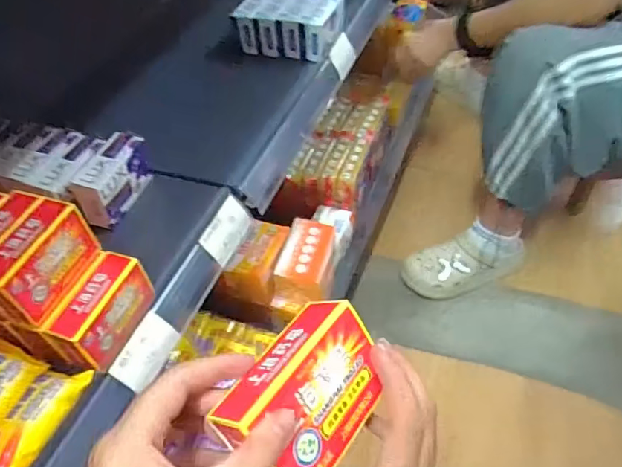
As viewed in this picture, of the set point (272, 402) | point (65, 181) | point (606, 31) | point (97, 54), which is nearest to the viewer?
point (272, 402)

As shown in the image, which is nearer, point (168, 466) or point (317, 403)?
point (168, 466)

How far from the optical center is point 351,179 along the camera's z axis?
0.91 meters

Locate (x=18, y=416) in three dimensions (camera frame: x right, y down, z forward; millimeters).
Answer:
(-233, 146, 418)

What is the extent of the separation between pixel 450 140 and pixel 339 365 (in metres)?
1.19

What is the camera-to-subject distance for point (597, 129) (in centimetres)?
76.7

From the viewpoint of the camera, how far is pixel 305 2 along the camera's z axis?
2.578 feet

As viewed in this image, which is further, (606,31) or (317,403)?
(606,31)

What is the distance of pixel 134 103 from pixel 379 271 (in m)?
0.56

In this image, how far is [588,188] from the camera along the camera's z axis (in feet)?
3.69

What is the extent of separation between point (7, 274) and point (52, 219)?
57 mm

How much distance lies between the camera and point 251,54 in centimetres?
81.3

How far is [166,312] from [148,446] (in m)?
0.31

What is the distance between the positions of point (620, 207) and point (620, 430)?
0.53m

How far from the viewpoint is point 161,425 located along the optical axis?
9.02 inches

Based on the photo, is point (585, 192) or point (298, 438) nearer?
point (298, 438)

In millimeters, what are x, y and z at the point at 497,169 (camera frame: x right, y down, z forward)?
(308, -105, 842)

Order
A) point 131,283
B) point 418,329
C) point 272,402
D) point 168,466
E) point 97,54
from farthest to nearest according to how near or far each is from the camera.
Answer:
point 418,329 > point 97,54 > point 131,283 > point 272,402 > point 168,466

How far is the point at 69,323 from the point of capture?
441 mm

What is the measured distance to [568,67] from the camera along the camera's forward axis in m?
0.71

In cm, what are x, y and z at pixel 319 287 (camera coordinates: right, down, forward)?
(1.3, 7.9, 76.0)

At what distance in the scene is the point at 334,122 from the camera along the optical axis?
1027mm

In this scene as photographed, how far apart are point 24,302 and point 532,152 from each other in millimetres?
699
